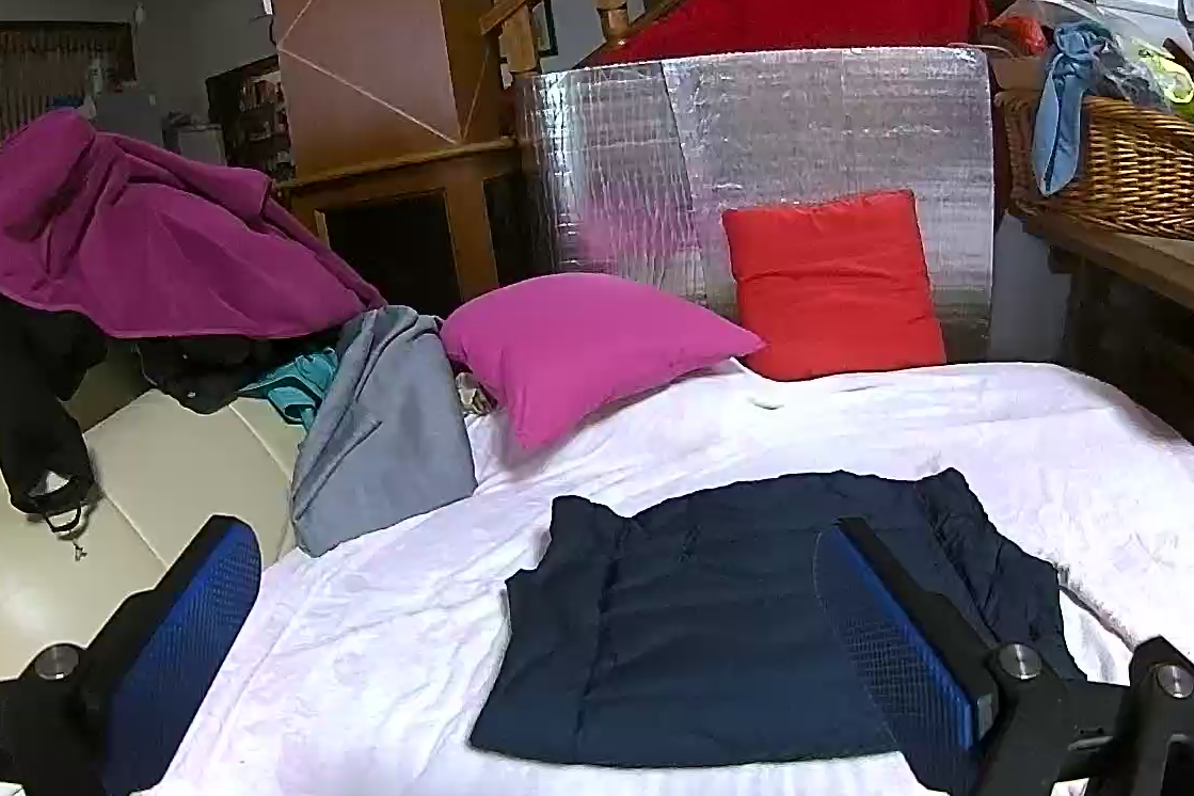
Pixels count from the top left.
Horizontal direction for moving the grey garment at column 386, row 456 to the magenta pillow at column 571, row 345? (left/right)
right
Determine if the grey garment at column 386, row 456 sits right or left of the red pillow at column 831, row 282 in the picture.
left
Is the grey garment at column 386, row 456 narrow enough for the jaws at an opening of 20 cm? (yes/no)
no
